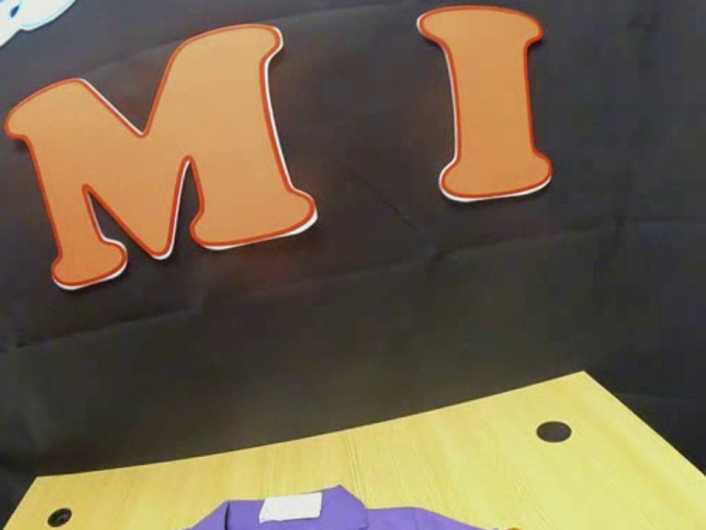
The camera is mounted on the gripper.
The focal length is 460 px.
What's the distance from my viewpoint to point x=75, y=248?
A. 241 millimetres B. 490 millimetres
B
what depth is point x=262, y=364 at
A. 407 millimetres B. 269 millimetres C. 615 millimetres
C
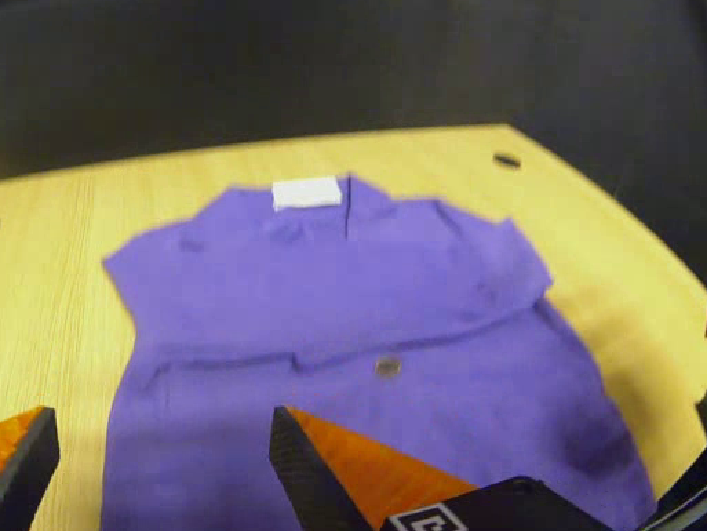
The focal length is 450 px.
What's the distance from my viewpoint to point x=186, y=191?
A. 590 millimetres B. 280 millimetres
A
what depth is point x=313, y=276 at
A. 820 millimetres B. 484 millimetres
B
